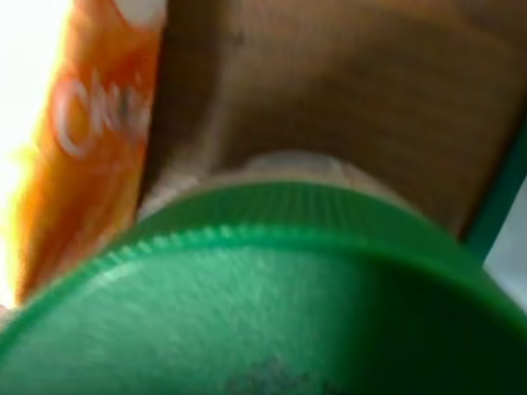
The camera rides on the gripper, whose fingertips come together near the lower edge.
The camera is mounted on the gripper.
- What's the spacing between the jaw tips and the green-lidded jar? Tell me briefly.
- Straight-line range from the fingertips to the green-lidded jar: 6cm.
